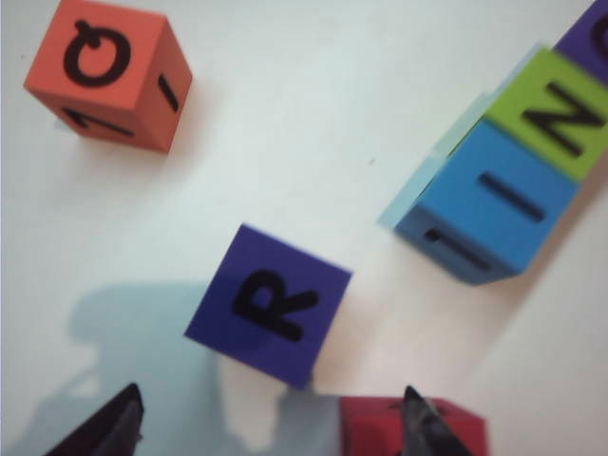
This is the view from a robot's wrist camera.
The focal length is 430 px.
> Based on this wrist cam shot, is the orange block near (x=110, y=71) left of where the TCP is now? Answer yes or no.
yes
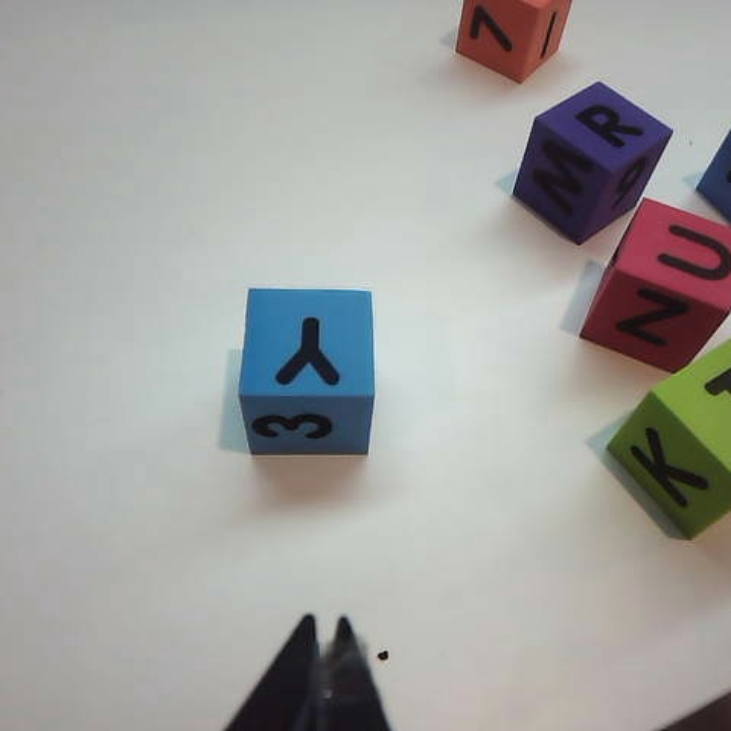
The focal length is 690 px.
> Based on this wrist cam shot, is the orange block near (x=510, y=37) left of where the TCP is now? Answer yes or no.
no
